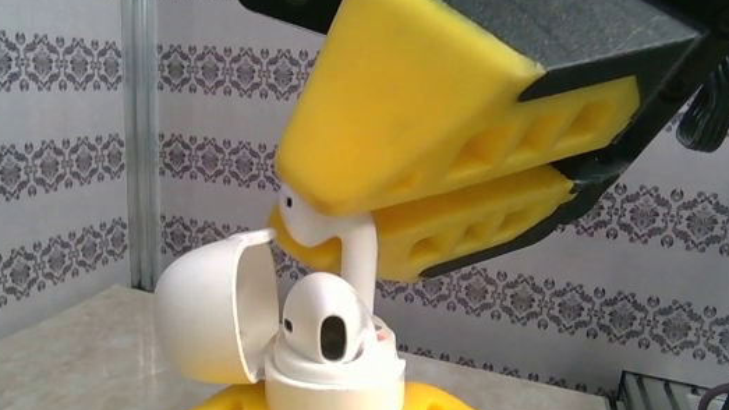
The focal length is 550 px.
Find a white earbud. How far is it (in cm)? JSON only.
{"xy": [326, 321], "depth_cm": 7.4}
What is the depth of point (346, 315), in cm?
7.4
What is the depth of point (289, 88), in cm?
76.8
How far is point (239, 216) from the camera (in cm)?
84.7
